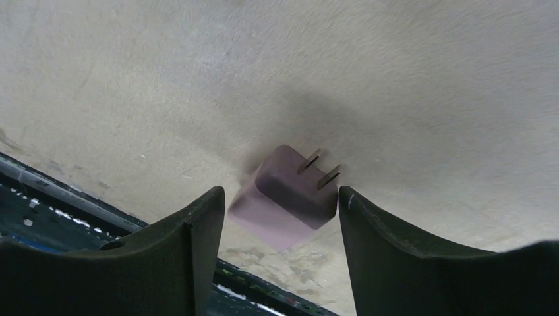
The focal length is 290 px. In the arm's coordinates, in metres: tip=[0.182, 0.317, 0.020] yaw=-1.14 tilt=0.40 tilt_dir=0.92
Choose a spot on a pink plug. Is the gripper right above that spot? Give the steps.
Pink plug: pixel (290, 187)
Where the gripper would land: (281, 191)
Gap right in the picture ≈ 0.006 m
Gap up in the picture ≈ 0.008 m
Picture right, in the arm's axes = (cos(yaw), sin(yaw)) = (cos(-1.14), sin(-1.14)) = (0.418, -0.909)
Picture up, in the arm's axes = (-sin(yaw), cos(yaw)) = (0.909, 0.418)
Move = gap right · picture right + gap up · picture up = 0.006 · (0.418, -0.909) + 0.008 · (0.909, 0.418) = (0.010, -0.002) m
Target = tip + move = (0.182, 0.317) + (0.010, -0.002) = (0.192, 0.315) m
Length of the move = √(0.010² + (-0.002)²) = 0.010 m
Lined up (within 0.02 m)? 0.010 < 0.02, so yes
